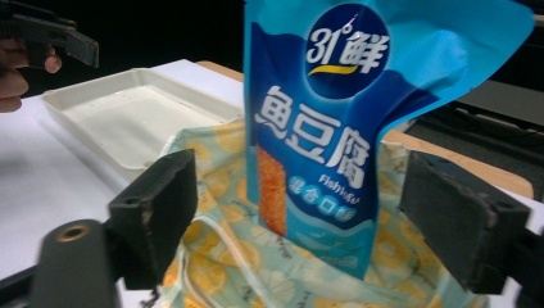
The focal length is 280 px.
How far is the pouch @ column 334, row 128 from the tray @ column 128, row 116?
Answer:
Roughly 43.5 cm.
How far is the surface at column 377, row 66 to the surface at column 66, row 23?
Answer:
Roughly 31.4 cm.
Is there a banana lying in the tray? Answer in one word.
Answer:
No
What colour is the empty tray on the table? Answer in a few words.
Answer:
Off-white
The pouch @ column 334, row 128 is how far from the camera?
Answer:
Roughly 20.7 cm.
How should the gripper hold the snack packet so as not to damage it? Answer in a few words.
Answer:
Gently, without crushing its contents
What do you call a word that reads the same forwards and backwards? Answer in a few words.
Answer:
A palindrome
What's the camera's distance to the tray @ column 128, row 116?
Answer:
Roughly 51.0 cm.
